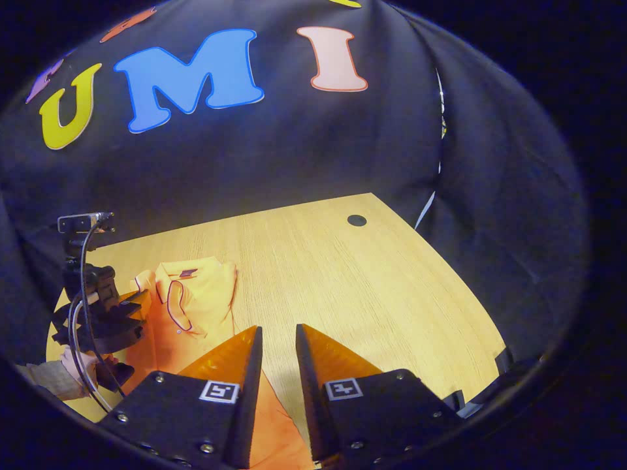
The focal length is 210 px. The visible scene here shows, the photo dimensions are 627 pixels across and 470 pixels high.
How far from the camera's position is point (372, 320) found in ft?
1.02

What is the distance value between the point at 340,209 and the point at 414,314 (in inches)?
15.45

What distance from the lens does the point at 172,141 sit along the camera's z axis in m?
0.39

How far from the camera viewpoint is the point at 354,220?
0.55 metres

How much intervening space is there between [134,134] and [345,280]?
641mm

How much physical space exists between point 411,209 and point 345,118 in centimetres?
48.8

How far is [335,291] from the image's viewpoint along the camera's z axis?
364 mm

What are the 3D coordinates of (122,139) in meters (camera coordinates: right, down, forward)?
(-0.474, -0.296, 0.312)

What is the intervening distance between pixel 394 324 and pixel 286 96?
59.9 cm

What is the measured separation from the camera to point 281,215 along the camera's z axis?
1.935 ft

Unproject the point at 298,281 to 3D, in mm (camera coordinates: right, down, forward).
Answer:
(-26, 99, 387)

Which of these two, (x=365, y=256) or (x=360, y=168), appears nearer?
(x=365, y=256)

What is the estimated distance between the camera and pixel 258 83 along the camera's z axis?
36.9 cm

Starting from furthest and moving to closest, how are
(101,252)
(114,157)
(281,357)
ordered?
1. (101,252)
2. (114,157)
3. (281,357)

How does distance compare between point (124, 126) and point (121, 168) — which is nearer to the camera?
point (124, 126)

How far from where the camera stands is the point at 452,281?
1.179 ft

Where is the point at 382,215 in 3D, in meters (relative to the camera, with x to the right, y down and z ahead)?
(0.199, -0.064, 0.575)

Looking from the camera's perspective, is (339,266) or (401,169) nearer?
(339,266)

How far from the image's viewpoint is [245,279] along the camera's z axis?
1.275 ft

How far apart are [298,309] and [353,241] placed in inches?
8.99

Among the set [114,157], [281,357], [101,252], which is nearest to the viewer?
[281,357]

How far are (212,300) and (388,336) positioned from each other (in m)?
0.31

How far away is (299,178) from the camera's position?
588 mm
